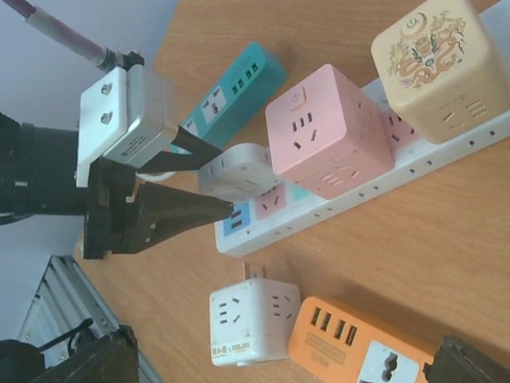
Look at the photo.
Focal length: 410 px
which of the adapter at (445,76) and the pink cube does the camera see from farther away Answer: pink cube
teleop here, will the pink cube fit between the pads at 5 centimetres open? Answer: No.
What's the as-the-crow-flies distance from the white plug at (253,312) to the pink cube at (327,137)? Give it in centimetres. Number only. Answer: 13.5
